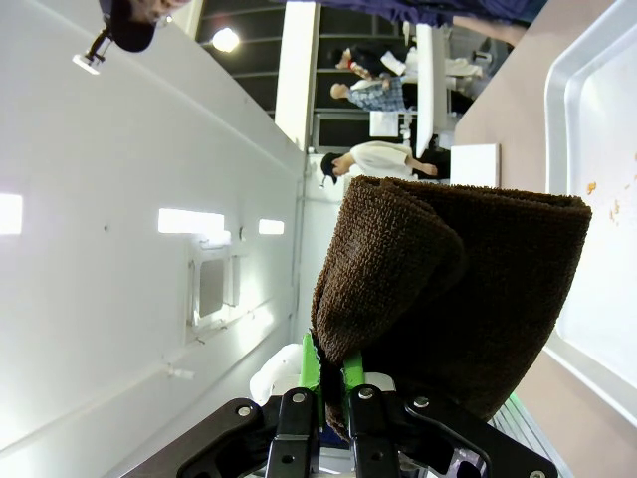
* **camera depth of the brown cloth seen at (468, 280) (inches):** 4.8
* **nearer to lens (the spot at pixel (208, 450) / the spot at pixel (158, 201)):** spot at pixel (208, 450)
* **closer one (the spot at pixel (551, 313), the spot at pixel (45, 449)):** spot at pixel (551, 313)
